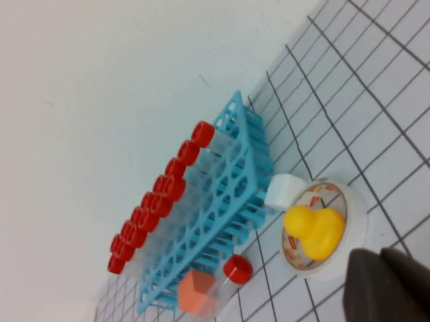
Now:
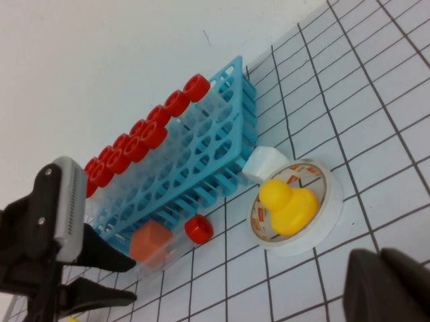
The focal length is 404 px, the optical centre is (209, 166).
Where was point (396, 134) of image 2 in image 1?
[401, 135]
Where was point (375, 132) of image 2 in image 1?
[381, 136]
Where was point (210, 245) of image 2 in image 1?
[253, 283]
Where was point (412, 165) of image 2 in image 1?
[424, 163]
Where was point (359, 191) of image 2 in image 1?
[380, 200]
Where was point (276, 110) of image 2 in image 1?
[284, 134]
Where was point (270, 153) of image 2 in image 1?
[286, 180]
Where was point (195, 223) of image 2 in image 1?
[232, 264]
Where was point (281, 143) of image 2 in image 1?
[296, 166]
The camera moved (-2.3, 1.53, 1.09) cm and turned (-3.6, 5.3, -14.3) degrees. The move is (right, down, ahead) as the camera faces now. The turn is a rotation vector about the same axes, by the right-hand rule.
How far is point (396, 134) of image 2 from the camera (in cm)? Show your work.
Match in image 1: (401, 135)
Lens distortion: small
Without the rotation = (401, 135) rotated by (3.6, -5.3, 14.3) degrees = (363, 154)
Disparity in x = 363 - 396 = -33 px
Pixels from centre = 363 - 209 = 154 px
Depth = (focal length * move right - pixels from centre * move ahead) / disparity = (404 * (-2.3) - 154 * 1.09) / (-33) = (-929.2 - 167.86) / (-33) = -1097.06 / (-33) = 33.2 cm
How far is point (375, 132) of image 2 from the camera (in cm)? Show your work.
Match in image 1: (381, 136)
Lens distortion: small
Without the rotation = (381, 136) rotated by (3.6, -5.3, 14.3) degrees = (344, 150)
Disparity in x = 344 - 375 = -31 px
Pixels from centre = 344 - 209 = 135 px
Depth = (focal length * move right - pixels from centre * move ahead) / disparity = (404 * (-2.3) - 135 * 1.09) / (-31) = (-929.2 - 147.15) / (-31) = -1076.35 / (-31) = 34.7 cm
